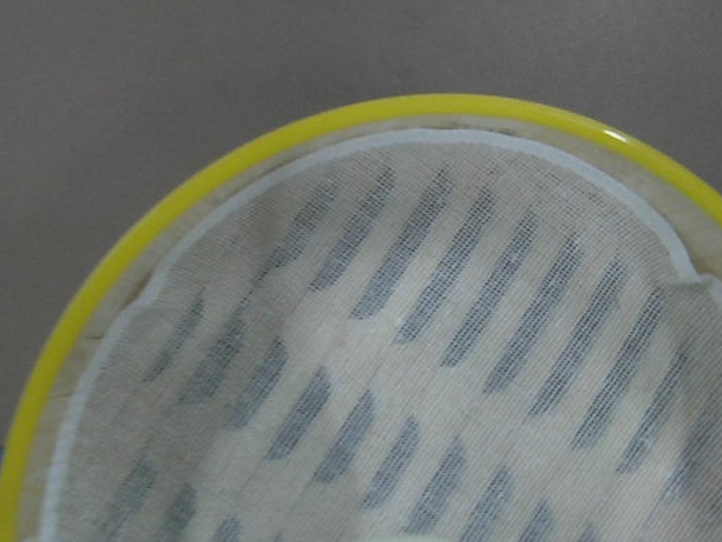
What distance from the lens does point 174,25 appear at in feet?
0.756

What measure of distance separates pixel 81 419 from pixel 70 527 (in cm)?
2.8

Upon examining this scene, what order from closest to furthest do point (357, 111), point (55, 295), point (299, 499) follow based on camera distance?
point (357, 111) → point (299, 499) → point (55, 295)

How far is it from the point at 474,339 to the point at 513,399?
22 mm

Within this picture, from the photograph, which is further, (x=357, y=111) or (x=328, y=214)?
(x=328, y=214)

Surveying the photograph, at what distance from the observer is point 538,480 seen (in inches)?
7.72

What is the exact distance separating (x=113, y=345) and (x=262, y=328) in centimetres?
4.2

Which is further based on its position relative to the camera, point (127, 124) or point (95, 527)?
point (127, 124)

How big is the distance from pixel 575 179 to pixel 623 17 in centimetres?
9.1

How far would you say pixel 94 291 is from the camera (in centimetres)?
15.7

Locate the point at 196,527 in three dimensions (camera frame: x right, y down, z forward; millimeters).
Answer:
(-48, 74, 185)

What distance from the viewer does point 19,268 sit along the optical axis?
21.7 cm

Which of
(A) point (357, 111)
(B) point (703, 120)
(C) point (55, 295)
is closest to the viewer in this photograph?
(A) point (357, 111)

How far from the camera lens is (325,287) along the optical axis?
0.646ft

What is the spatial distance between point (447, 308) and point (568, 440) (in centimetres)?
5.5

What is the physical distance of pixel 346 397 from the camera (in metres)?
0.194

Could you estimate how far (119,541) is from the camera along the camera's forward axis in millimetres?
177

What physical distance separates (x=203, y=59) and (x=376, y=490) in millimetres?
159

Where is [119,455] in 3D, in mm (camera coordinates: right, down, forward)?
(-69, 53, 181)

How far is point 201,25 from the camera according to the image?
23.1cm

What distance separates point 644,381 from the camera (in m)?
0.201

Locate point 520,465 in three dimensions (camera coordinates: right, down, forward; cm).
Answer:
(4.9, 5.9, 19.6)

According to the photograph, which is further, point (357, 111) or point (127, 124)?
point (127, 124)
